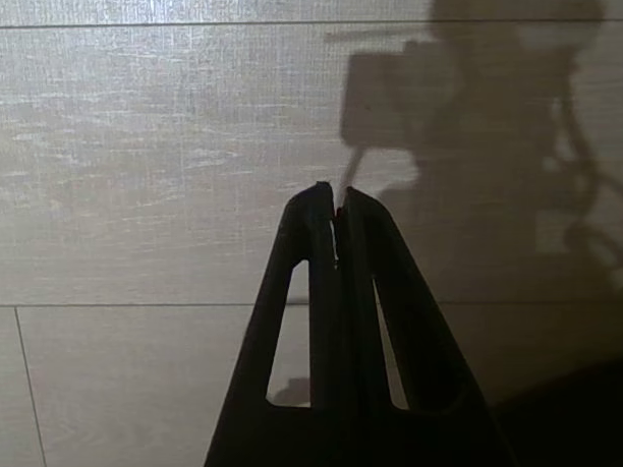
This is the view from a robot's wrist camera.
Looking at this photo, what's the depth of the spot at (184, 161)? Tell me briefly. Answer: Depth: 43.5 centimeters.
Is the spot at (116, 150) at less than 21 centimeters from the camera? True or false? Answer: False.
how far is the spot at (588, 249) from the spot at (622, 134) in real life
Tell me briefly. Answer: 8.2 centimeters
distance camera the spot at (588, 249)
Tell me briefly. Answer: 47.3 centimeters or so.
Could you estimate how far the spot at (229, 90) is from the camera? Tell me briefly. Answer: Depth: 41.9 centimeters.
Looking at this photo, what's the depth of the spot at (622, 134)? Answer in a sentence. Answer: That's 44.2 centimeters.
